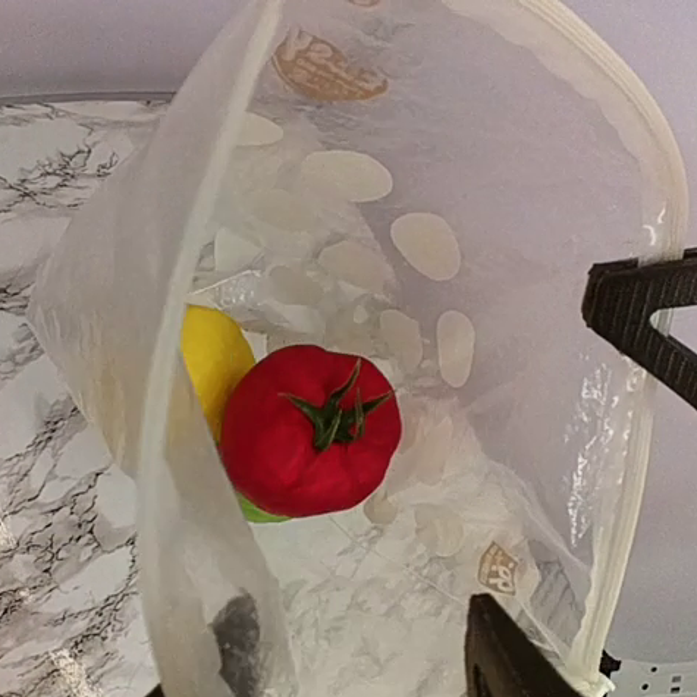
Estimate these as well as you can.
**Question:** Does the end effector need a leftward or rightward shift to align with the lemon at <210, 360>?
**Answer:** Hmm, left.

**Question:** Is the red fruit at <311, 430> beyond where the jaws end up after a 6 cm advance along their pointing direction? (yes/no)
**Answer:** Yes

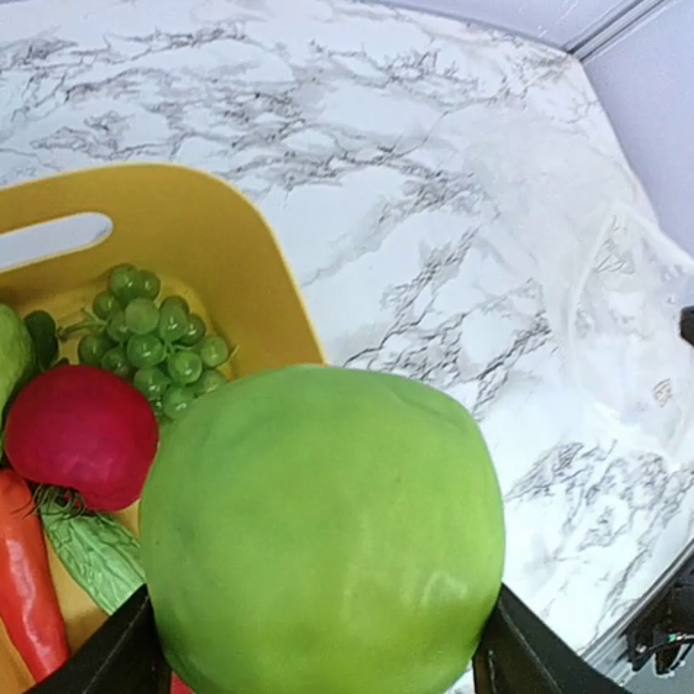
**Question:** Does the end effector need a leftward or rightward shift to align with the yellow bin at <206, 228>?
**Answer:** Hmm, left.

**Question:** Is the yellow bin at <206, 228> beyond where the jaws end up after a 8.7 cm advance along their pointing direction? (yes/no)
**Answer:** Yes

